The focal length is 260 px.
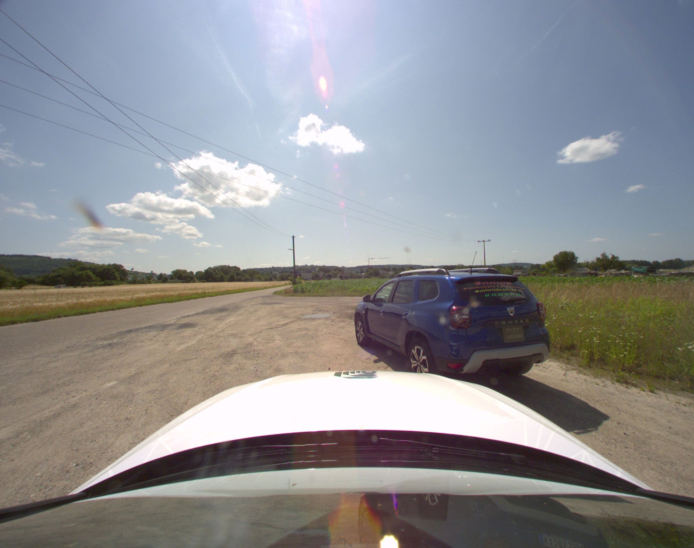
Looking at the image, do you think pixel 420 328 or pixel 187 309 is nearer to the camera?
pixel 420 328

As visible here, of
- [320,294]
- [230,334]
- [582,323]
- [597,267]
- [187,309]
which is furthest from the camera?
[597,267]

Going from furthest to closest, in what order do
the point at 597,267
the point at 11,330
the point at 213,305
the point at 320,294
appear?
1. the point at 597,267
2. the point at 320,294
3. the point at 213,305
4. the point at 11,330

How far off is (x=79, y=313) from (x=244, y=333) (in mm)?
9822

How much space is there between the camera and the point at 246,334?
7.65 meters

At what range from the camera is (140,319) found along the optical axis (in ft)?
33.9

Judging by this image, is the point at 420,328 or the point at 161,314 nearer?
the point at 420,328

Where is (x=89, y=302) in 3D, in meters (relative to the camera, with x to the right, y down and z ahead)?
(-13.88, 1.58, 13.76)

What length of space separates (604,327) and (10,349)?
12807 millimetres

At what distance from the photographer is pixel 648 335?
13.8 ft

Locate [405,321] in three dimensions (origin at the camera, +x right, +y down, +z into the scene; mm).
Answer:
(840, 763, 4075)

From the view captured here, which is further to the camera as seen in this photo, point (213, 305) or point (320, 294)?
point (320, 294)

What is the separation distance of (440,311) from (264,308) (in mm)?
11856

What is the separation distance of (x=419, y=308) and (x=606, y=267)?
85.4m

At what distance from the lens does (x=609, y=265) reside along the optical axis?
62169 mm

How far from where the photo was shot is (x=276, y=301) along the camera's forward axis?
1823 centimetres

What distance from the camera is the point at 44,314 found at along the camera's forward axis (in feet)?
34.0

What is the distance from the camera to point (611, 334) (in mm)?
4564

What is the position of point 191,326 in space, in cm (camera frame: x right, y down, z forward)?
(-547, 181, 886)

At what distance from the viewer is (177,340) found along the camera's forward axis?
22.9 ft

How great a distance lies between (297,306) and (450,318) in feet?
40.2

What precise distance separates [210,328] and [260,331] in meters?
1.98

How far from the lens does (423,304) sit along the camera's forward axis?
370cm
